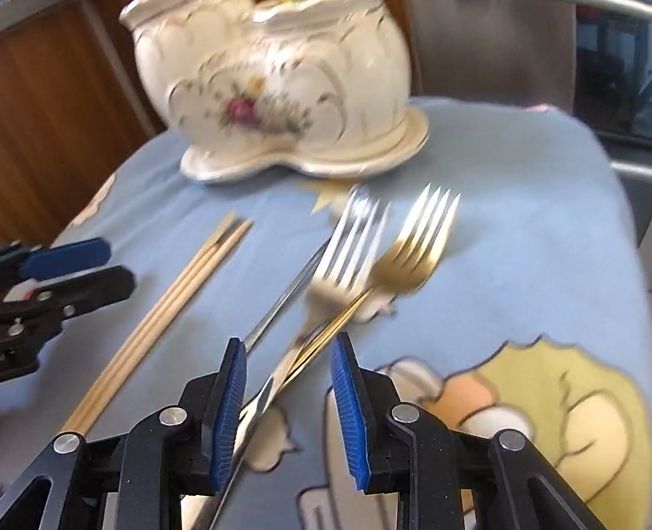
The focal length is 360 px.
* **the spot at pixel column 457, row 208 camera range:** 19.1 cm
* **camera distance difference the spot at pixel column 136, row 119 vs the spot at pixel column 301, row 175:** 30.0 cm
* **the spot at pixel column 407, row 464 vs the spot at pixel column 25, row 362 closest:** the spot at pixel column 407, row 464
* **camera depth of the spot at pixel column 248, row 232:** 21.5 cm
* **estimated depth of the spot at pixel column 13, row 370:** 9.5 cm
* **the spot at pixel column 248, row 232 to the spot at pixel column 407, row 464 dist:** 17.2 cm
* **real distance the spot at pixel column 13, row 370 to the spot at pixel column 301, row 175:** 20.8 cm
